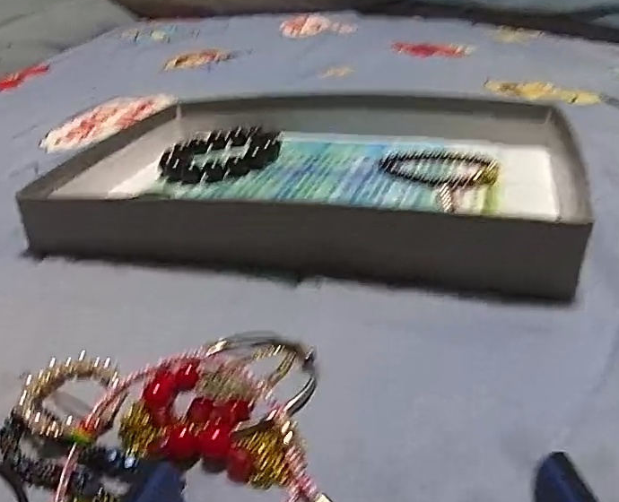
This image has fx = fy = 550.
Between point (475, 272) and point (530, 402), the one that comes first in depth is point (530, 402).
Between point (511, 19) and the red beads near (188, 418), the greater distance from the camera belongs to point (511, 19).
Relative to the camera, point (91, 416) sits at a depth of 0.168 m.
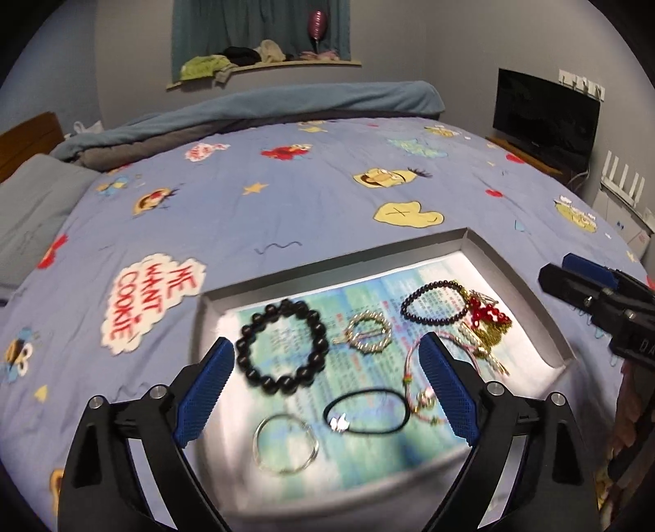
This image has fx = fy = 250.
Between the blue cartoon-print bedspread near (286, 204) and the printed blue-green sheet near (351, 446), the one that comes first in depth is the printed blue-green sheet.
Between the shallow grey tray near (340, 268) and point (156, 267), the greater distance from the camera belongs to point (156, 267).
Relative to the camera, point (275, 84) sits at a depth of 1.619 m.
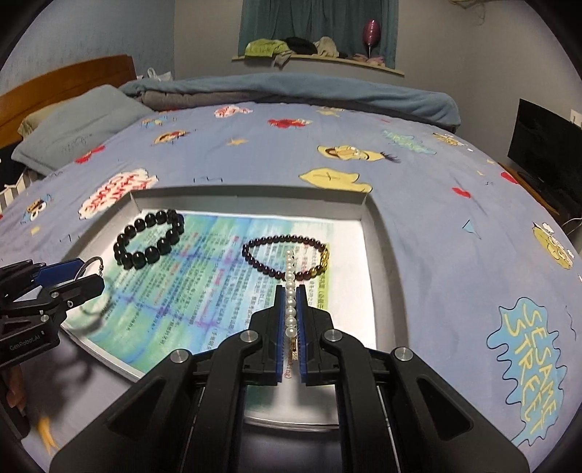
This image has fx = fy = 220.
Between point (194, 283) and point (369, 89), the one that comes first in depth is point (194, 283).
Between point (411, 336) and point (394, 213), the greater distance from the camera belongs to point (394, 213).
Relative to the camera, point (319, 218) sits at a depth of 0.226 m.
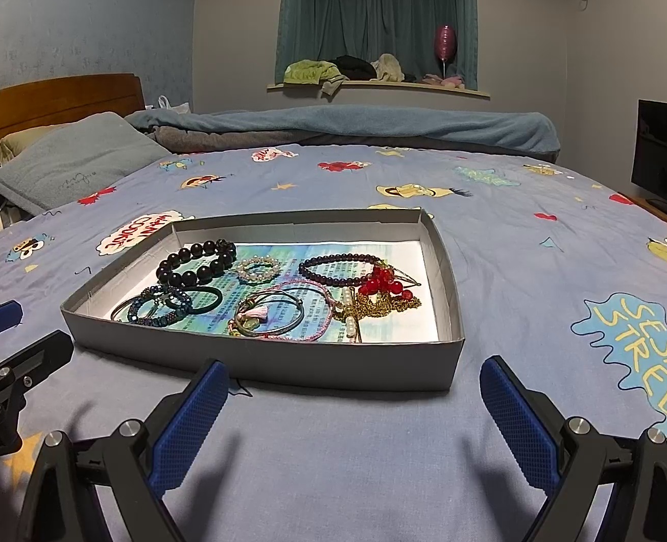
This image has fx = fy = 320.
Between the blue Sesame Street cartoon sheet near (508, 476) and the shallow grey cardboard tray near (303, 364), the one that comes first in depth is the blue Sesame Street cartoon sheet.
Between point (218, 522) and point (110, 94), the greater distance from the camera belongs to point (110, 94).
Relative to the camera, point (538, 152) sits at a depth of 0.926 m.
